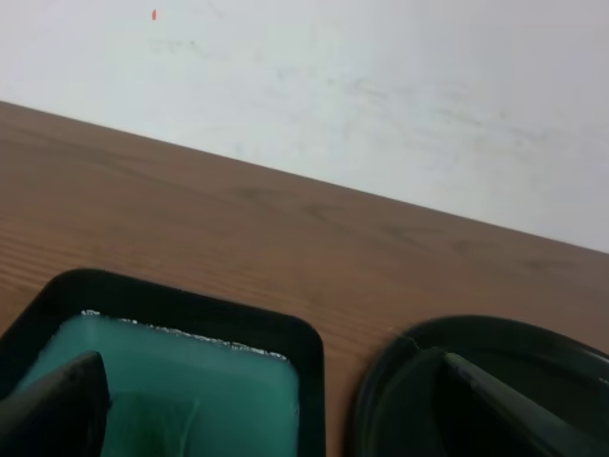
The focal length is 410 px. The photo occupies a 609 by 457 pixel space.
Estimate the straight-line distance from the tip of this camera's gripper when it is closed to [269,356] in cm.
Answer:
22.6

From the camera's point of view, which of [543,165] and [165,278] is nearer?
[165,278]

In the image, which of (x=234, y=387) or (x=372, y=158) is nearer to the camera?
(x=234, y=387)

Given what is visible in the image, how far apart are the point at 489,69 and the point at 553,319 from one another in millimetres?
314

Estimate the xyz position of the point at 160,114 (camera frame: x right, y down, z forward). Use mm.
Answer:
(-208, -164, 578)

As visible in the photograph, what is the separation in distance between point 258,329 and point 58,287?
14.1 cm

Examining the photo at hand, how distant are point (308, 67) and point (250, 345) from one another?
1.258 ft

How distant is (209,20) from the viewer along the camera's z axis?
0.52 m

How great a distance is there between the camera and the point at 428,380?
0.34 m

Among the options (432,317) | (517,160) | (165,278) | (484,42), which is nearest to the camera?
(165,278)

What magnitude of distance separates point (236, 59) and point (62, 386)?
533 mm

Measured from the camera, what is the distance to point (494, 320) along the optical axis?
1.330 feet

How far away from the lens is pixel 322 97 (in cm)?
56.4

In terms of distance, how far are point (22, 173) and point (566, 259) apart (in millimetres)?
729

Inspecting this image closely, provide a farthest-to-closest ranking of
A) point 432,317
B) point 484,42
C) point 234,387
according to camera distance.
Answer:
point 484,42, point 432,317, point 234,387

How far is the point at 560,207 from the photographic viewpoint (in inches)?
25.09

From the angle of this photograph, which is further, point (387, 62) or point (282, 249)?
point (387, 62)

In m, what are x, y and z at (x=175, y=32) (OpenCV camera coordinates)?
(-0.168, -0.256, 0.523)

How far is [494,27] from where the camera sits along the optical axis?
1.705 feet

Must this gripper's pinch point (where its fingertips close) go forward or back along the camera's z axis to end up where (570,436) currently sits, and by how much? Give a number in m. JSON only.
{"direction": "back", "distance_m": 0.032}

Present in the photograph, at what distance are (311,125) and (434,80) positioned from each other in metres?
0.17

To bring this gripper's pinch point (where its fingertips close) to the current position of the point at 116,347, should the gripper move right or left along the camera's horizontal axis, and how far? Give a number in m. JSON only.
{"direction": "left", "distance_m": 0.123}

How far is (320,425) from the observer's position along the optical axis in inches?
10.19

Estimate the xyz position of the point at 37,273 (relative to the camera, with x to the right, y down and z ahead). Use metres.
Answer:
(-0.220, 0.037, 0.320)

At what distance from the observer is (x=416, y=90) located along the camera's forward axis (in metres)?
0.56

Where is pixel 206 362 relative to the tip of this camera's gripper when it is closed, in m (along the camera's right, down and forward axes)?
(-0.062, 0.062, 0.195)

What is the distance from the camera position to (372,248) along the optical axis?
50.3 cm
